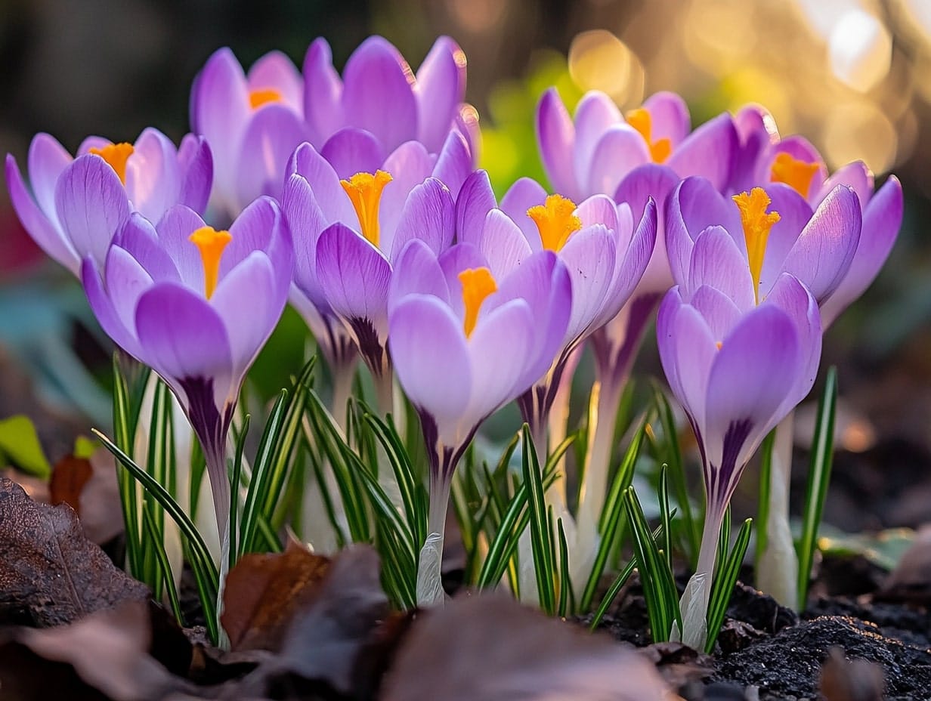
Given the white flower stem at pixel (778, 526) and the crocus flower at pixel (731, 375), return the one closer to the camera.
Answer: the crocus flower
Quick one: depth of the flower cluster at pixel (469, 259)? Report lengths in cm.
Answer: 36.4 cm
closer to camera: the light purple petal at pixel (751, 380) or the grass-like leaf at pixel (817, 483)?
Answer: the light purple petal
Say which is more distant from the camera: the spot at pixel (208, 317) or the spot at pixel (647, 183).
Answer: the spot at pixel (647, 183)
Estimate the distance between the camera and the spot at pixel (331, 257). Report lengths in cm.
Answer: 36.8 cm
